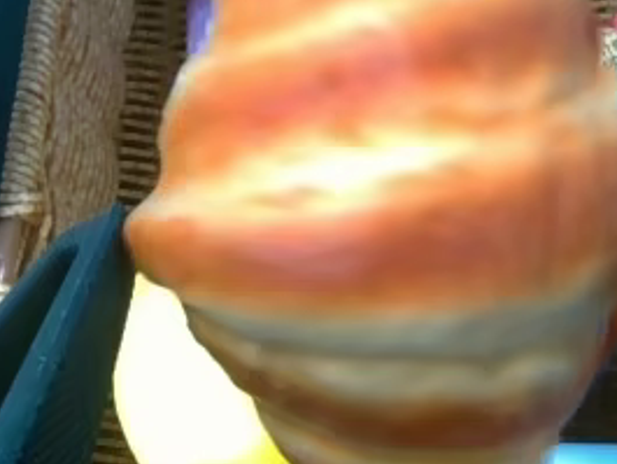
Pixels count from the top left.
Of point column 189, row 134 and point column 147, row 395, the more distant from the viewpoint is point column 147, row 395.
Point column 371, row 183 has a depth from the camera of 95mm.
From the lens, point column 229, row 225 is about 101mm away.
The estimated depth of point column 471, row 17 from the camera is 97mm.
